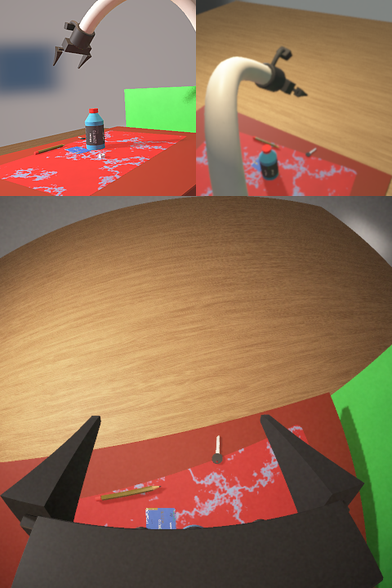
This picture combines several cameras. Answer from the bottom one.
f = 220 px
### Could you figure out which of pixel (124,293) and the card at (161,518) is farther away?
pixel (124,293)

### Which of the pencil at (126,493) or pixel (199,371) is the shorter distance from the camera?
the pencil at (126,493)

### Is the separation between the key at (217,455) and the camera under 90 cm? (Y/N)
Y

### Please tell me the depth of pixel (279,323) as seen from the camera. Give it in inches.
67.7 in

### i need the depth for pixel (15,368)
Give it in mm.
1531 mm

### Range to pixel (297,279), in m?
1.991 m

